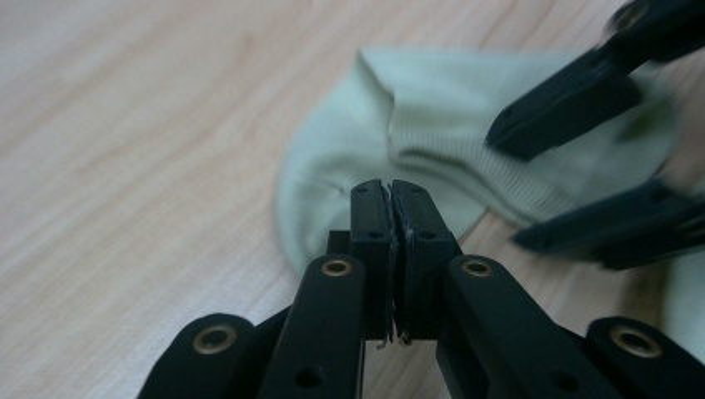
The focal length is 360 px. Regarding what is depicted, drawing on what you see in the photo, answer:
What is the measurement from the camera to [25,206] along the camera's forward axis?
0.469ft

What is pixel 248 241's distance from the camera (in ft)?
0.41

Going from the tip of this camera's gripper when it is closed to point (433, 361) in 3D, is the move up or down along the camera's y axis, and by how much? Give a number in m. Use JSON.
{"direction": "down", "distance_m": 0.039}

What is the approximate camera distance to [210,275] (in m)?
0.12

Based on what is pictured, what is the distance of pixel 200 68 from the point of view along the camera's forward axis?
0.562ft

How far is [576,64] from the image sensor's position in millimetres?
100

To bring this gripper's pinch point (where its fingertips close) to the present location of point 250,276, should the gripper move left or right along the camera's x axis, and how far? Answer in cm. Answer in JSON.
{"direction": "left", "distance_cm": 4.4}

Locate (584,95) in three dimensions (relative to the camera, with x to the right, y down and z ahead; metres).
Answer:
(0.064, -0.029, 0.099)

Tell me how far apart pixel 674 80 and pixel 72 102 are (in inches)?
10.28

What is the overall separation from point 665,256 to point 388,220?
0.07 m

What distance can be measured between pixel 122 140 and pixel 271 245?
8.8 centimetres

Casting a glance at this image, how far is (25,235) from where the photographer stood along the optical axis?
137 mm

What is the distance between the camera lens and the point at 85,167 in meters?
0.15

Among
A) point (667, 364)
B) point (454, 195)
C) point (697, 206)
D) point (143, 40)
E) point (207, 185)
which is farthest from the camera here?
point (143, 40)

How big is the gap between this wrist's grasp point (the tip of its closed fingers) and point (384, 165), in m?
0.02

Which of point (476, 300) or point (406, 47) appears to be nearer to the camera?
point (476, 300)

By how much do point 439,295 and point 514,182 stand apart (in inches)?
2.46

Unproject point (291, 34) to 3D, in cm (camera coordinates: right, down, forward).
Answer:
(-3.0, -8.1, 17.6)

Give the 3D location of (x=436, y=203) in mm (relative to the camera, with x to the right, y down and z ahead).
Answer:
(25, 1, 109)

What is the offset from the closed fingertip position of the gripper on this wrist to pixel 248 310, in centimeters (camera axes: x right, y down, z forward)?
(-4.3, 2.8, 0.1)

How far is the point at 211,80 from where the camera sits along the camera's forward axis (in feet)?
0.55

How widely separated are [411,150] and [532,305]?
0.194ft

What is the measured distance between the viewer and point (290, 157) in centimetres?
12.4

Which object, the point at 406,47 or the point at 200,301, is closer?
the point at 200,301

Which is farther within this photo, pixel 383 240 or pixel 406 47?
pixel 406 47

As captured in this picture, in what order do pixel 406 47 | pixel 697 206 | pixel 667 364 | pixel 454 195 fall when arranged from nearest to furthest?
1. pixel 667 364
2. pixel 697 206
3. pixel 454 195
4. pixel 406 47

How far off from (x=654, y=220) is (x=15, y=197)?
8.44 inches
